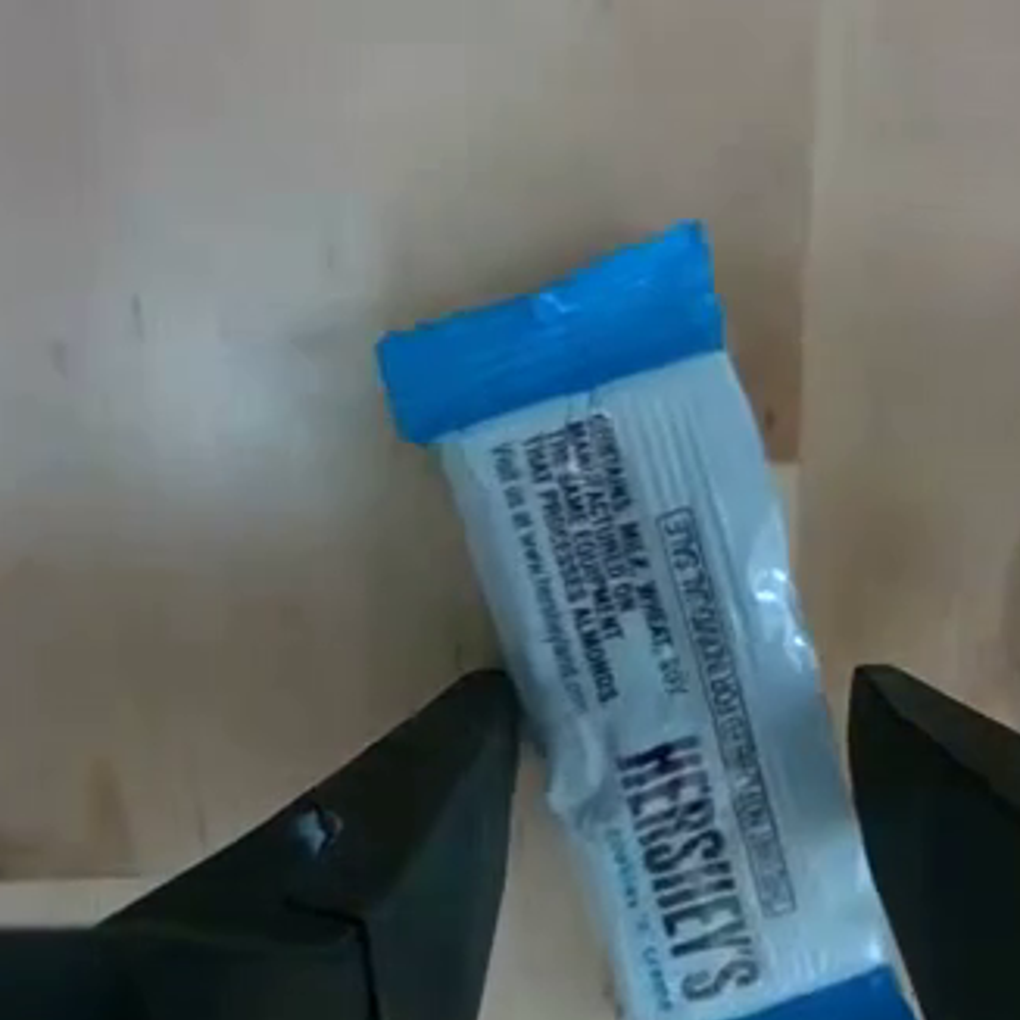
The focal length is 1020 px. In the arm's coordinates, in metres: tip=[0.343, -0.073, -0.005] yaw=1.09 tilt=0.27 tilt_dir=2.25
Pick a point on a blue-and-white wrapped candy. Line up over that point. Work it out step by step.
Blue-and-white wrapped candy: at (647, 743)
Going straight down, the gripper lands at: (709, 722)
Offset right in the picture ≈ -0.008 m
Offset up in the picture ≈ 0.000 m
Picture right, in the arm's axes = (cos(yaw), sin(yaw)) = (cos(1.09), sin(1.09)) = (0.462, 0.887)
Picture up, in the arm's axes = (-sin(yaw), cos(yaw)) = (-0.887, 0.462)
Move = offset right × picture right + offset up × picture up = -0.008 × (0.462, 0.887) + 0.000 × (-0.887, 0.462) = (-0.004, -0.007) m
Target = tip + move = (0.343, -0.073) + (-0.004, -0.007) = (0.339, -0.080) m
Length of the move = √((-0.004)² + (-0.007)²) = 0.008 m
Lined up to begin with (within 0.02 m)? 0.008 < 0.02, so yes
